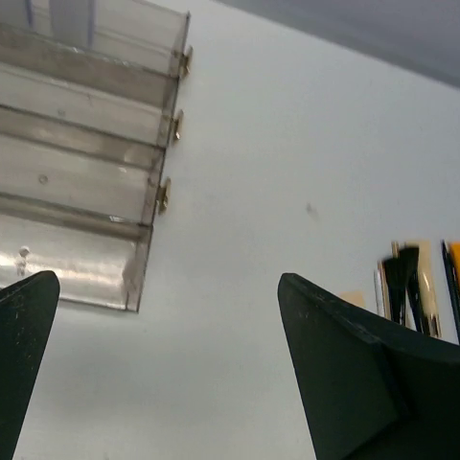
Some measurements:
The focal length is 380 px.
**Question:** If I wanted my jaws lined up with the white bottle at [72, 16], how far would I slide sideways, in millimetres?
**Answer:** It's 101 millimetres to the left.

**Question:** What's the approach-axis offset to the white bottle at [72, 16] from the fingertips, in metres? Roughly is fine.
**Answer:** Approximately 0.30 metres.

